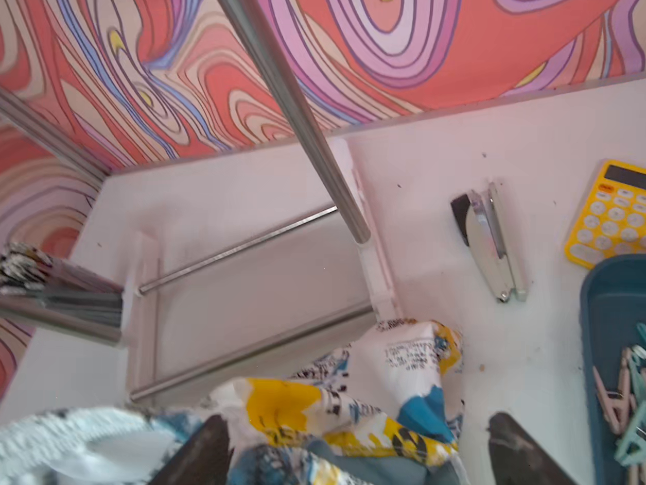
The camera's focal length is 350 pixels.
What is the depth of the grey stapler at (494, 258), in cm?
45.7
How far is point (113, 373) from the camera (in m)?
0.556
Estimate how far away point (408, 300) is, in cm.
46.6
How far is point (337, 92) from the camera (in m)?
0.620
